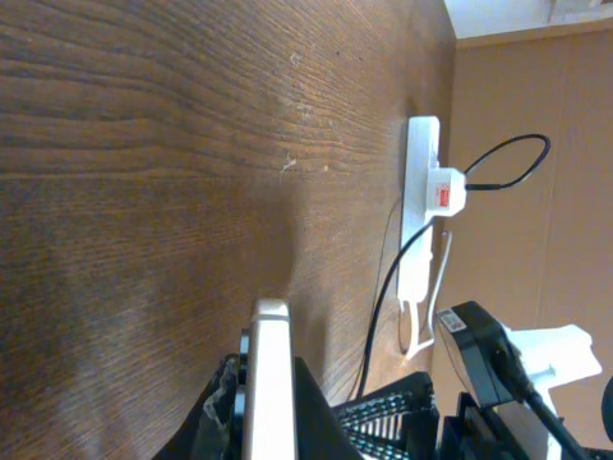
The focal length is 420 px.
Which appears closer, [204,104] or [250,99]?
[204,104]

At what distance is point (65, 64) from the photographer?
97 millimetres

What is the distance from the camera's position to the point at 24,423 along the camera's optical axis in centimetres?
9.4

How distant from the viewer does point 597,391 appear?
737mm

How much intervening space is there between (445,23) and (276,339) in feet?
2.218

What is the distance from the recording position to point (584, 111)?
0.724 meters

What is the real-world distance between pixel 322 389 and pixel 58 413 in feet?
0.668

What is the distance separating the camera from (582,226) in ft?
2.418

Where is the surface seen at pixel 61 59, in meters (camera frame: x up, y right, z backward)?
(0.042, -0.060, -0.096)

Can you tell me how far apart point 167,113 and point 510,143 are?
2.412ft

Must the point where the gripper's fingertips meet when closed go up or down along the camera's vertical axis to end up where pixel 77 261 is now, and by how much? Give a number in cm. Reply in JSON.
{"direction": "up", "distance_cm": 2.6}

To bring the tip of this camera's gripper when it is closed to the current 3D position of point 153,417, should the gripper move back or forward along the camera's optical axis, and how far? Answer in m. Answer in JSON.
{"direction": "forward", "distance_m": 0.040}

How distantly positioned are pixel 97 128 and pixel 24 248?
37 mm

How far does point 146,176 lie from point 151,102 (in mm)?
23

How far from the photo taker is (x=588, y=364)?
0.198 meters

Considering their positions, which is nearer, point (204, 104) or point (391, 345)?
point (204, 104)

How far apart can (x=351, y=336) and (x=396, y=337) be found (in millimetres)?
180

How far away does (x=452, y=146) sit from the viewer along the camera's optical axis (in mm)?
819

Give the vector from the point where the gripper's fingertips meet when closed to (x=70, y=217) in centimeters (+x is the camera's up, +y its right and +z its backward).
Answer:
(3.7, -5.2, -0.7)

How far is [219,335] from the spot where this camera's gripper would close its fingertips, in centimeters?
7.7

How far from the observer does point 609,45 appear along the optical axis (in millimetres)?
703

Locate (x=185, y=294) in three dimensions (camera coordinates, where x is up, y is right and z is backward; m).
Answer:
(-0.023, -0.043, -0.145)

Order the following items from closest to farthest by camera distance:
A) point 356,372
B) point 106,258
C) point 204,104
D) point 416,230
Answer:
point 106,258, point 204,104, point 356,372, point 416,230

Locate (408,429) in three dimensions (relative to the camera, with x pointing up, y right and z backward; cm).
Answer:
(-13.1, 6.6, -27.6)

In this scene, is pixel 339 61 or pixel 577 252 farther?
pixel 577 252

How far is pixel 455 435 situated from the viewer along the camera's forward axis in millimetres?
266

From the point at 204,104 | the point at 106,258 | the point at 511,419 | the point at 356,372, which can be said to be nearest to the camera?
the point at 106,258
